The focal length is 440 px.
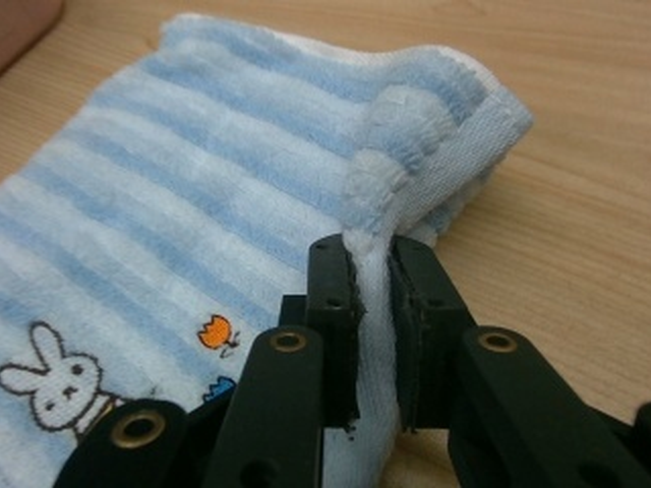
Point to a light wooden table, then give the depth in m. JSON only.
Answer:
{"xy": [631, 184], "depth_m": 0.128}

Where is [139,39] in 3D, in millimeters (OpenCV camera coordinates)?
(-87, -96, 206)

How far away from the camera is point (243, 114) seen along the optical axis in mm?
132

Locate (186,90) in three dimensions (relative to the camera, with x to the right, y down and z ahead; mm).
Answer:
(-45, -50, 143)

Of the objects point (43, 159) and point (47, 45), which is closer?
point (43, 159)

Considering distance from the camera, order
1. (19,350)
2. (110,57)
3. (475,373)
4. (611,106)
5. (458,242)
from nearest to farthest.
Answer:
1. (475,373)
2. (19,350)
3. (458,242)
4. (611,106)
5. (110,57)

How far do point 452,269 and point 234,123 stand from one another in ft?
0.249

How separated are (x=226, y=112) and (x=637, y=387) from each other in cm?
13.0

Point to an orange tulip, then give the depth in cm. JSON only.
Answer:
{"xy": [218, 332], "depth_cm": 9.3}

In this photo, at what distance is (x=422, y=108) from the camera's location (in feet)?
0.326

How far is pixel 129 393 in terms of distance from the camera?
9.0cm

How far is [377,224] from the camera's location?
0.310 ft

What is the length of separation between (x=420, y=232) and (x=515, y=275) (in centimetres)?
3.3

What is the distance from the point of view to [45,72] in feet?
0.674

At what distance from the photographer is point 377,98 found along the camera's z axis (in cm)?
11.6

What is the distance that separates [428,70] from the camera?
10.4cm

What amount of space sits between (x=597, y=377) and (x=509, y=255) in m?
0.037

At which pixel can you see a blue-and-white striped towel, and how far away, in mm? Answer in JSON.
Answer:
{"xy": [151, 214], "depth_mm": 112}

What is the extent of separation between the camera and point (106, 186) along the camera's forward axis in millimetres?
120

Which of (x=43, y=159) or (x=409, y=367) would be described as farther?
(x=43, y=159)

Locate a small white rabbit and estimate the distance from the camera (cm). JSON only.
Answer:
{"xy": [60, 387], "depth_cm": 9.2}
